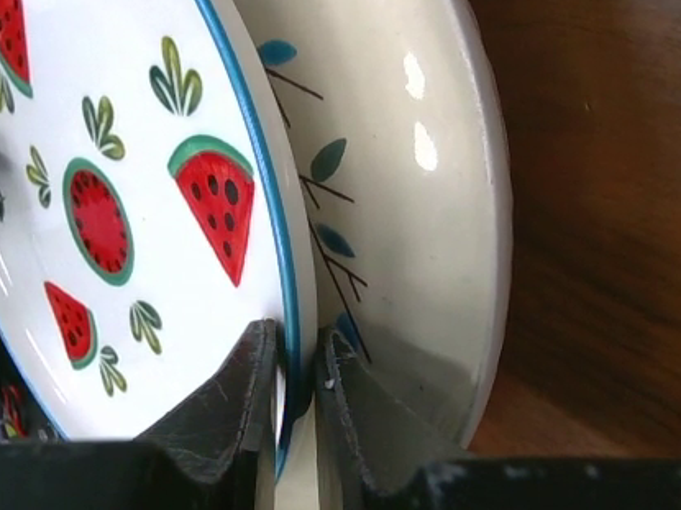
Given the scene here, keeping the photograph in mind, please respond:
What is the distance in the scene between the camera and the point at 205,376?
0.603 ft

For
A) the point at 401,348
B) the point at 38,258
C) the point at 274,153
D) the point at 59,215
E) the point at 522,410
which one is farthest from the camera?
the point at 38,258

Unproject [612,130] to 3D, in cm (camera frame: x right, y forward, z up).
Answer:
(5.7, 13.7, 2.6)

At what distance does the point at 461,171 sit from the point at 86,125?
0.400 feet

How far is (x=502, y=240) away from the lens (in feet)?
0.390

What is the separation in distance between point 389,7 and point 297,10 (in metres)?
0.022

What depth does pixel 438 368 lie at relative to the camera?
133 mm

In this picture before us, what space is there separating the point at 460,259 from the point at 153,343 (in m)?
0.115

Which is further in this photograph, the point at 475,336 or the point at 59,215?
the point at 59,215

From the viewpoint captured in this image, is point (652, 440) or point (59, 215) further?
point (59, 215)

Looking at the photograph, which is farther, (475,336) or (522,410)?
(522,410)

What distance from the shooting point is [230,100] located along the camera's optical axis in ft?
0.463

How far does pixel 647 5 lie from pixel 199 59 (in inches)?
3.66

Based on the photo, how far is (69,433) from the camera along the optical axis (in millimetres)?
238

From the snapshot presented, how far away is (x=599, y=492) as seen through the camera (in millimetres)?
33

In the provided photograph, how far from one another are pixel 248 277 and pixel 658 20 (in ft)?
0.332

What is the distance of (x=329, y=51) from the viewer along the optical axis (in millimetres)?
128

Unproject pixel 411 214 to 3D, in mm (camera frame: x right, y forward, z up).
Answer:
(14, 127, 8)

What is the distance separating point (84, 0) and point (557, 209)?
13.1 cm

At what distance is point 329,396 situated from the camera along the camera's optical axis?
99 millimetres

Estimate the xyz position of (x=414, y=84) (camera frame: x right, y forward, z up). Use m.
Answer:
(0.013, 0.119, 0.031)

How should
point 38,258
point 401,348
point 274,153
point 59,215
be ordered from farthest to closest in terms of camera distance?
point 38,258 → point 59,215 → point 401,348 → point 274,153

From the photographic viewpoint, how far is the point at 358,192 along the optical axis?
133 mm
